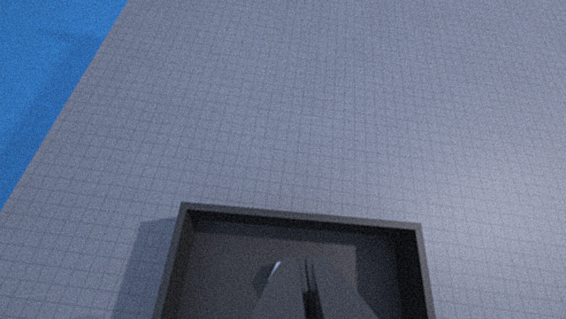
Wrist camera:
Between the point at (195, 175) and the point at (538, 104), the greater distance from the camera belongs to the point at (538, 104).
In this image, the depth of the point at (495, 239) is roughly twenty-five centimetres.
From the point at (495, 239) to the point at (538, 104) it is twenty-one centimetres.
Between the point at (534, 24) and the point at (308, 196), the one more in the foreground is the point at (308, 196).
From the point at (308, 196) to the point at (250, 127) it is ten centimetres.
